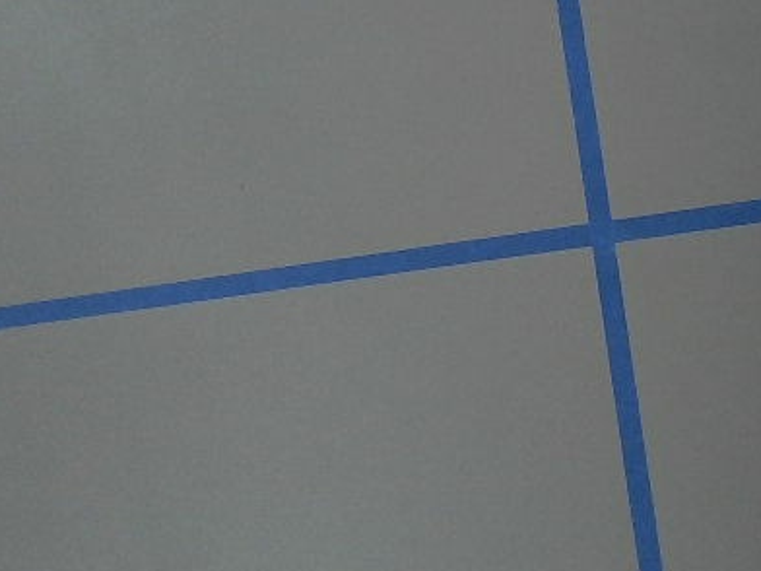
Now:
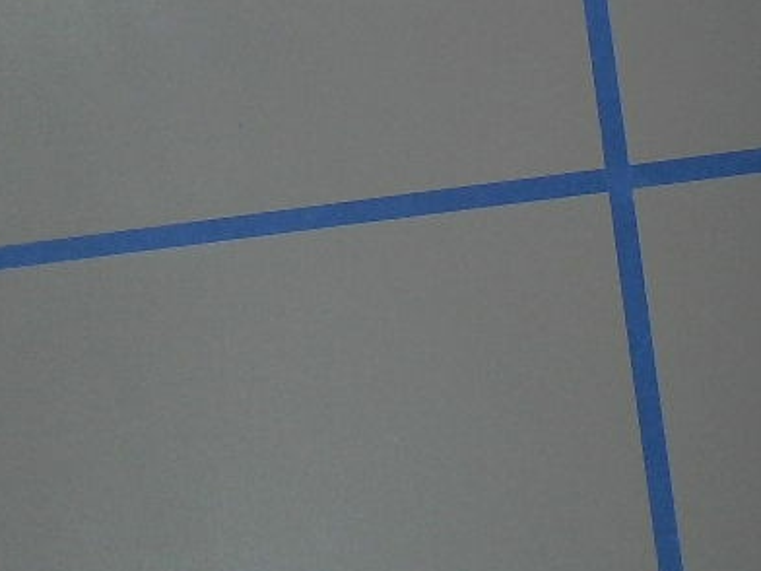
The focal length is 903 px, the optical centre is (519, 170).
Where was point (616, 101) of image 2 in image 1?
[598, 160]
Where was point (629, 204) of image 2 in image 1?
[613, 258]
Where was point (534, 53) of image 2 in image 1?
[520, 114]
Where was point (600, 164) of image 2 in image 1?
[584, 219]
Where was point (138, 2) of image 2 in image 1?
[144, 70]
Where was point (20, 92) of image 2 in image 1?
[31, 156]
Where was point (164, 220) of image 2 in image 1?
[167, 277]
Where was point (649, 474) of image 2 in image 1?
[635, 520]
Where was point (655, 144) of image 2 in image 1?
[636, 200]
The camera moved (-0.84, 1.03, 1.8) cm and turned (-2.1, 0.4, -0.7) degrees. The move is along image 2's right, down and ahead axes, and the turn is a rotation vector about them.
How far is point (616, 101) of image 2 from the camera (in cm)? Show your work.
Match in image 1: (598, 160)
Lens distortion: small
Without the rotation = (598, 160) rotated by (2.1, -0.4, 0.7) degrees = (592, 128)
Parallax in y = 128 − 101 = 27 px
Pixels from centre = 128 − 170 = -42 px
Depth = (focal length × move down − pixels from centre × move ahead) ÷ parallax = (903 × 1.03 − (-42) × 1.8) ÷ 27 = (930.09 − (-75.6)) ÷ 27 = 1005.69 ÷ 27 = 37.2 cm
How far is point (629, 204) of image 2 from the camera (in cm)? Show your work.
Match in image 1: (613, 258)
Lens distortion: small
Without the rotation = (613, 258) rotated by (2.1, -0.4, 0.7) degrees = (605, 226)
Parallax in x = 605 − 629 = -24 px
Pixels from centre = 605 − 519 = 86 px
Depth = (focal length × move right − pixels from centre × move ahead) ÷ parallax = (903 × (-0.84) − 86 × 1.8) ÷ (-24) = (-758.52 − 154.8) ÷ (-24) = -913.32 ÷ (-24) = 38.1 cm
